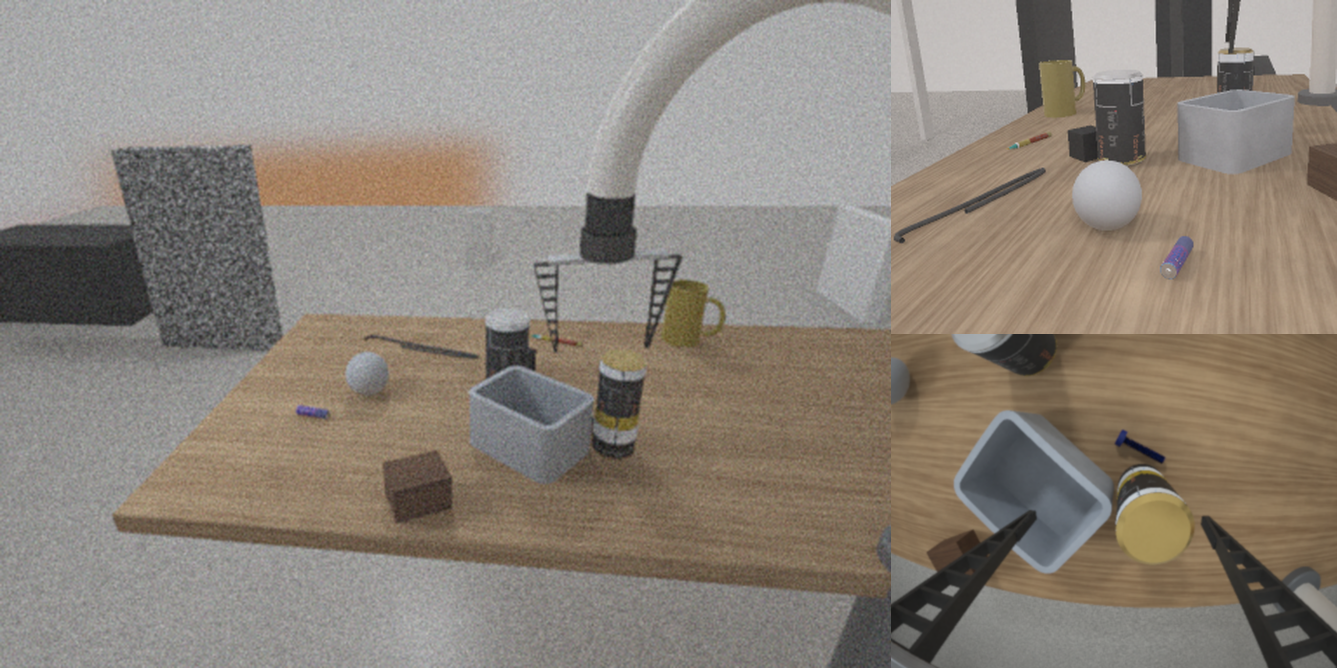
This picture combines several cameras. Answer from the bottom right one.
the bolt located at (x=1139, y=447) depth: 26.7 cm
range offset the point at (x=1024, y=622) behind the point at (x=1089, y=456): 85.6 cm
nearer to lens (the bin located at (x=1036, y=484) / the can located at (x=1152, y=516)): The can
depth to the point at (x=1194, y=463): 28.4 cm
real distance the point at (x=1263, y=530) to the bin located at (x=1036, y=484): 29.9 cm
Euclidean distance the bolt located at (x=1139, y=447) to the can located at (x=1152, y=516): 12.5 cm
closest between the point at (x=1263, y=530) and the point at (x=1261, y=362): The point at (x=1261, y=362)
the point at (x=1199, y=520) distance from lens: 30.4 cm
